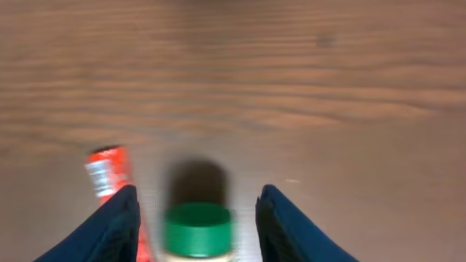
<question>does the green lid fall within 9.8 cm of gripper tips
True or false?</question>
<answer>False</answer>
